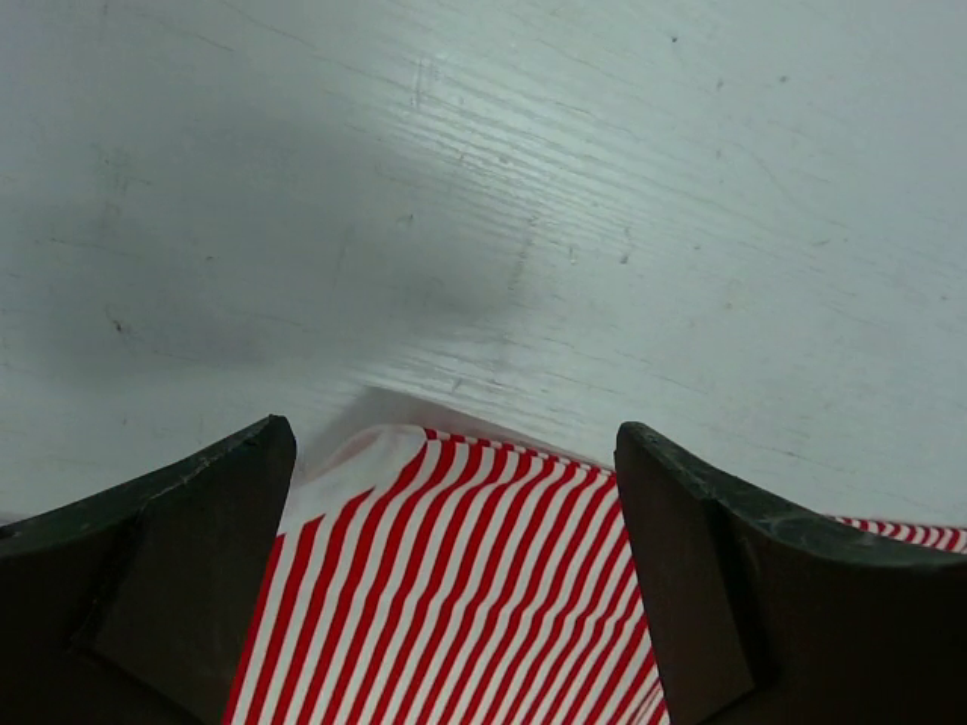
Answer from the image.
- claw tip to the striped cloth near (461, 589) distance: 0.096m
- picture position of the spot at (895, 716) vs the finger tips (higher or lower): lower
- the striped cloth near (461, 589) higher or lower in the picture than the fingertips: lower
